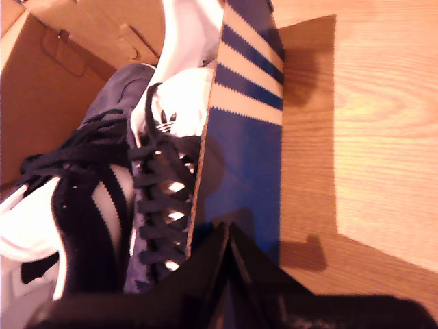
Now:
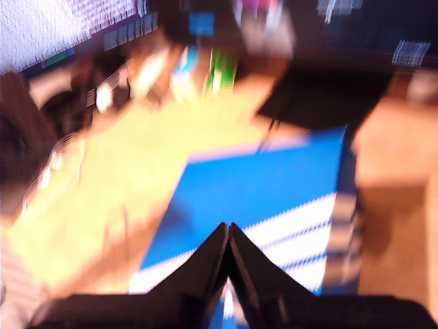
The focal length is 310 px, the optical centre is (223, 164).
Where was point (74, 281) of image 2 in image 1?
out of view
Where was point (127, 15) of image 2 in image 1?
out of view
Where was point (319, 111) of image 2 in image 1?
out of view
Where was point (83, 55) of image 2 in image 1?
out of view
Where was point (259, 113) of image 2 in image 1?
out of view
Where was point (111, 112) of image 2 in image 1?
out of view
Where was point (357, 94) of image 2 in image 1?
out of view
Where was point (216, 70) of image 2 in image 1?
out of view
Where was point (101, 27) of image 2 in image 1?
out of view
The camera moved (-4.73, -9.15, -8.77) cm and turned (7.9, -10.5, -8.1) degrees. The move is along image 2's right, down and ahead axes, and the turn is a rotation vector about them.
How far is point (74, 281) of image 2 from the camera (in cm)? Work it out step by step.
Same point in image 1: out of view, so can't triangulate
Depth ≈ 51.8 cm
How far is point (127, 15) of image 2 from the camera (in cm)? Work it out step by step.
Same point in image 1: out of view, so can't triangulate
Depth ≈ 67.5 cm
